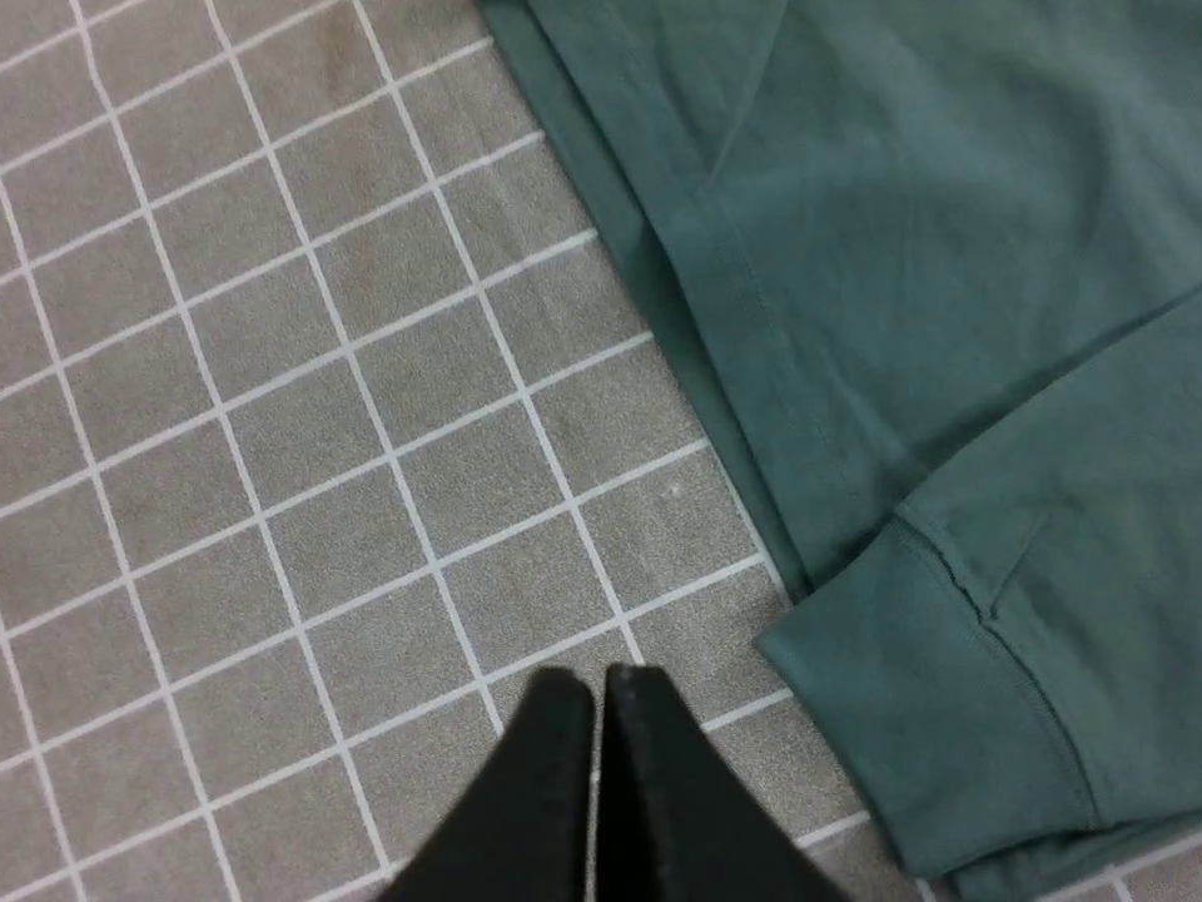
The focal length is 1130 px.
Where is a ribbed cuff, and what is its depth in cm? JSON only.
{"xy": [908, 680], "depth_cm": 32.2}
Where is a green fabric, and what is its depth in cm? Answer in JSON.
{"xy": [981, 217], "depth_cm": 34.8}
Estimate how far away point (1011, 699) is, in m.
0.318
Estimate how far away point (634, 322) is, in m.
0.360
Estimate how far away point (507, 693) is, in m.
0.345
